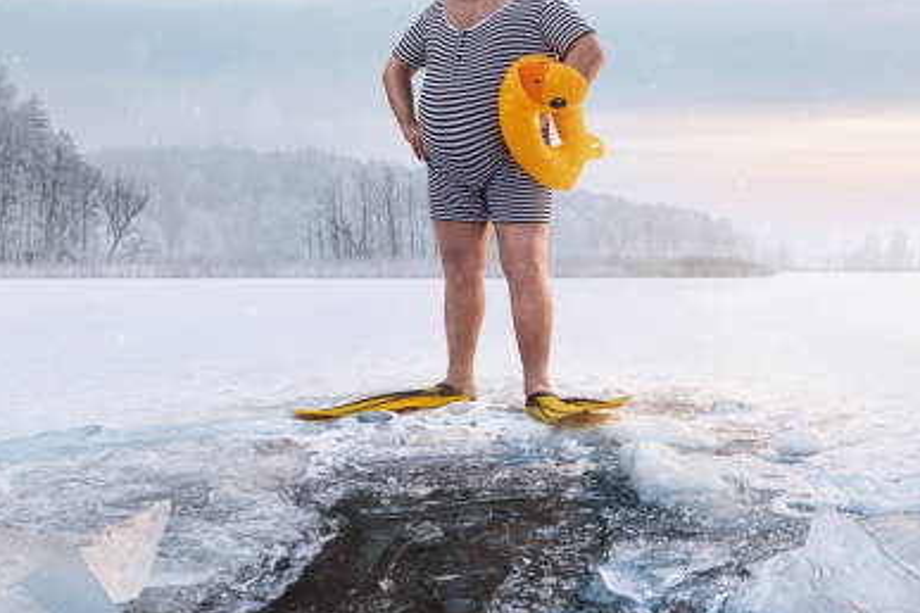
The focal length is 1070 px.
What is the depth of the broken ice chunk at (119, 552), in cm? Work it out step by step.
Edge pixels: (84, 562), (171, 500)
Physical size ~ 18.1 cm
Size in the image = sqrt((171 - 84)**2 + (562 - 500)**2) = 107 px
Distance = focal length * physical size / size in the image = 1070 * 18.1 / 107 = 181.0 cm
